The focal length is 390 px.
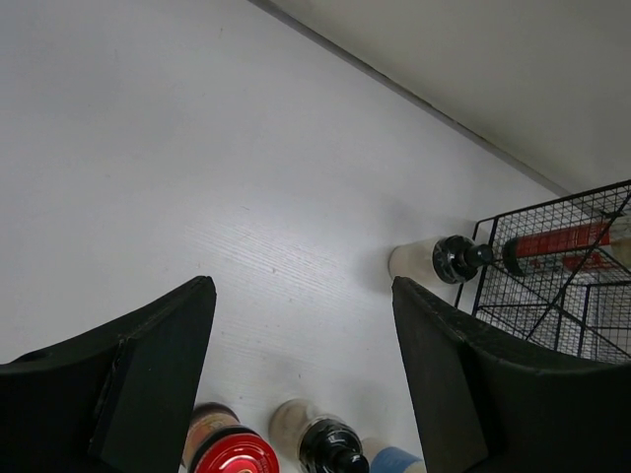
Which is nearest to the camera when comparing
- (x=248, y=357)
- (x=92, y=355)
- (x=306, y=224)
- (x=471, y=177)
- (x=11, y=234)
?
(x=92, y=355)

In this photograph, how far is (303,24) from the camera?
0.545 m

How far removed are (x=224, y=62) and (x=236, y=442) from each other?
0.424 meters

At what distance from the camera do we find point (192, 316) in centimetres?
12.2

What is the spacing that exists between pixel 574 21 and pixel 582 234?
10.23 inches

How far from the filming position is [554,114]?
23.52 inches

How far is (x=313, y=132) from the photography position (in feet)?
1.701

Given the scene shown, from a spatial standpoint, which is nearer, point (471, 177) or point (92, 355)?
point (92, 355)

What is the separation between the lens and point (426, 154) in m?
0.605

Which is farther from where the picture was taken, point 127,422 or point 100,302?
point 100,302

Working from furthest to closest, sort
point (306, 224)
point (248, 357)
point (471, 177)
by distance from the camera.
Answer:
point (471, 177) → point (306, 224) → point (248, 357)

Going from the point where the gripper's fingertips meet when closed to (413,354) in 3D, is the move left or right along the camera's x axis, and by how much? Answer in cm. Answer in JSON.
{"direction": "right", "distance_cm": 3.5}

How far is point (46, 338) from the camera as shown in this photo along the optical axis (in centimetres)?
35.3

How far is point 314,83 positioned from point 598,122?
0.446 metres

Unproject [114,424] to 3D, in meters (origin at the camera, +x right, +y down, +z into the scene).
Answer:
(-0.040, 0.036, 0.075)

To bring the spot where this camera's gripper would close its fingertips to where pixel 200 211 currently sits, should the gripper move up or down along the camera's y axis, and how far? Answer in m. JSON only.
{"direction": "up", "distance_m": 0.051}

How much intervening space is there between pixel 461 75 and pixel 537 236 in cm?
26.3

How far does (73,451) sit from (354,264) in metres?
0.456

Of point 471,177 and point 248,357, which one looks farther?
point 471,177

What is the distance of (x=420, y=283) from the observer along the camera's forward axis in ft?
1.618

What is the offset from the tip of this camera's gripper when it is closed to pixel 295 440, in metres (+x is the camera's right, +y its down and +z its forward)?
(-0.016, 0.176, 0.221)

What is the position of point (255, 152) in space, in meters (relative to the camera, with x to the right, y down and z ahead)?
(-0.077, -0.111, 0.477)

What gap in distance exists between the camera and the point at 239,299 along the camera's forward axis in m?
0.438

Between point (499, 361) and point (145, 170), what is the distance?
424mm

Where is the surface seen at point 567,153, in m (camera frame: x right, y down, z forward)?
(0.441, -0.157, 0.676)

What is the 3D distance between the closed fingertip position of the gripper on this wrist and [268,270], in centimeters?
31.5

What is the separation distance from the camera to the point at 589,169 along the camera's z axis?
2.319ft
